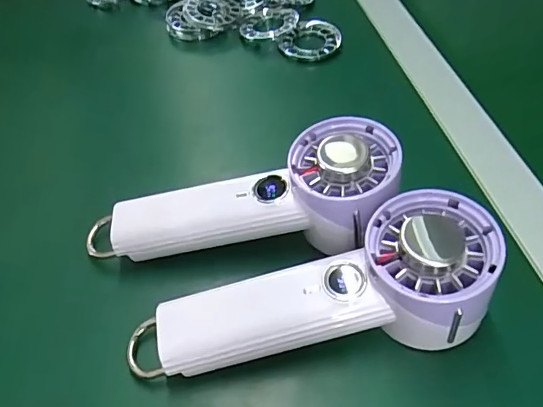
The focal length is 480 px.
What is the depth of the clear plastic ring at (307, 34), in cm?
45.1
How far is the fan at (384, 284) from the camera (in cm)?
25.5
